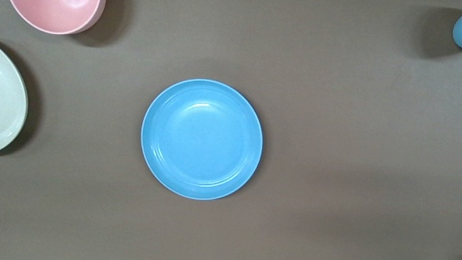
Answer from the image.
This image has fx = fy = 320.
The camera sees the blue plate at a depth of 532 mm.
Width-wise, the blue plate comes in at 200 mm.
